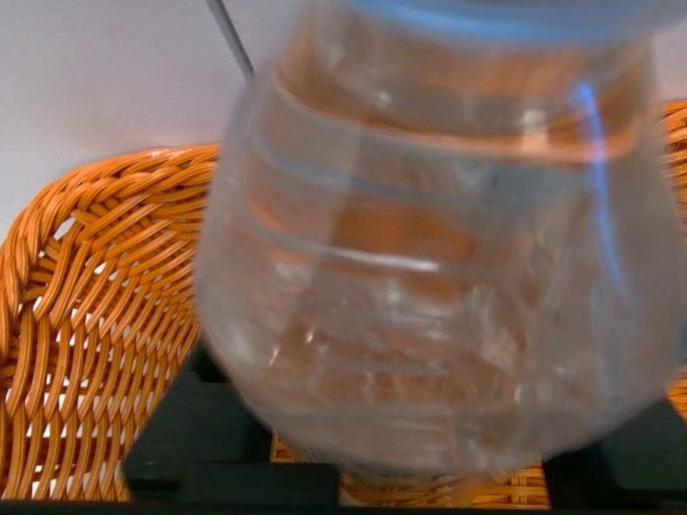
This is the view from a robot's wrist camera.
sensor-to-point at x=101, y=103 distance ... 14 cm
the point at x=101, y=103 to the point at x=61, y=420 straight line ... 10 cm
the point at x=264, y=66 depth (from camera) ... 13 cm
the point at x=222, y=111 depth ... 14 cm
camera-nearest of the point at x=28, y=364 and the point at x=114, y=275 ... the point at x=28, y=364
